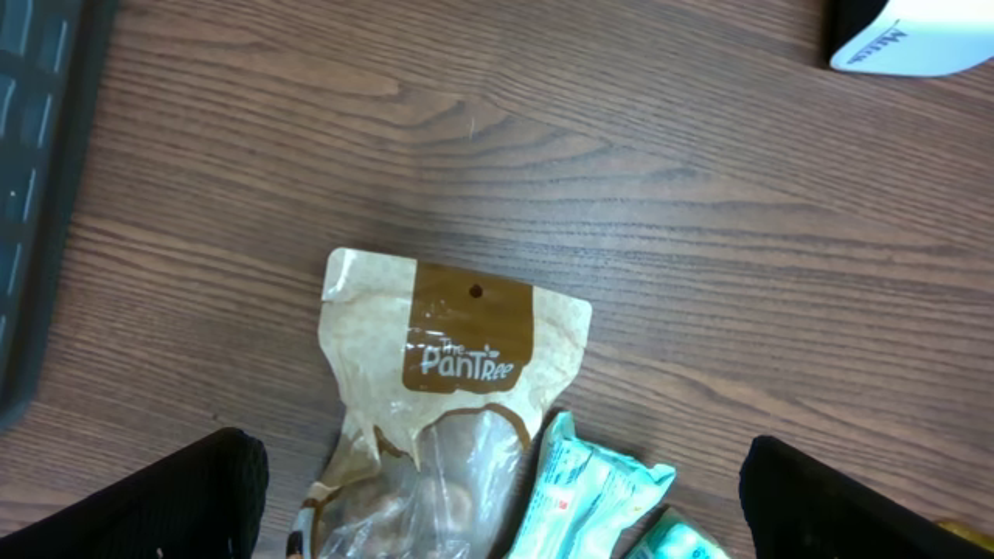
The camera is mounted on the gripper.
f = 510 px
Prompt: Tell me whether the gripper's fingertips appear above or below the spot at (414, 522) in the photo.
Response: above

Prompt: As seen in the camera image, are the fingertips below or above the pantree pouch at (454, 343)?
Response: below

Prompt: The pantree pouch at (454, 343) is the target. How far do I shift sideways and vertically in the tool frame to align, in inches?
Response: left: 0.9 in, then down: 2.7 in

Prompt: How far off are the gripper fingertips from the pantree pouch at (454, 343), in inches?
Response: approximately 6.3 in

